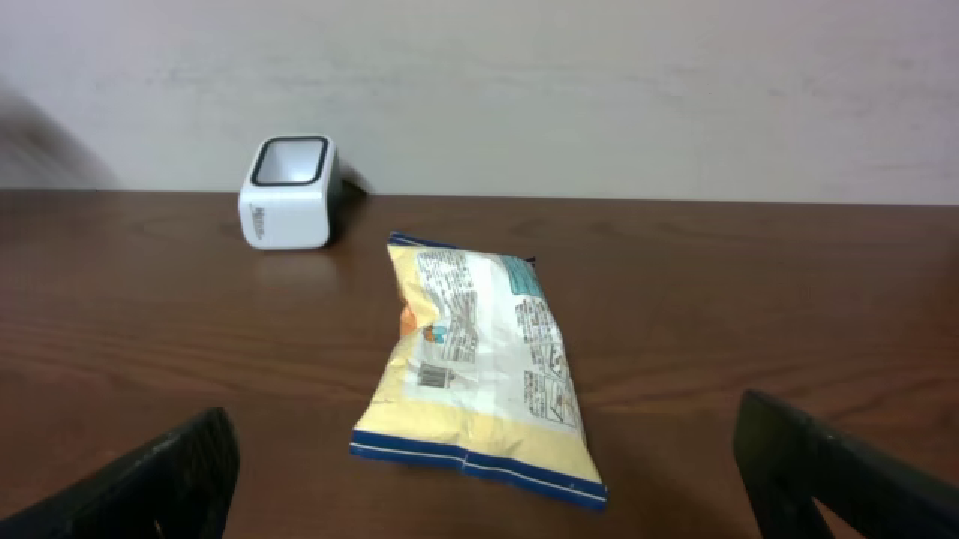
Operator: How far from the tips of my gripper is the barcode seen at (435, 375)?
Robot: 6.9 inches
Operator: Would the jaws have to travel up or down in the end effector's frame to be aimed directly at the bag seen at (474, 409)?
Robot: down
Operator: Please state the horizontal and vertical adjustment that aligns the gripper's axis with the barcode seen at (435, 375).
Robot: left 0.9 inches and down 3.7 inches
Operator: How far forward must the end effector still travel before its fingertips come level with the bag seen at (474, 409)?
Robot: 4.9 inches
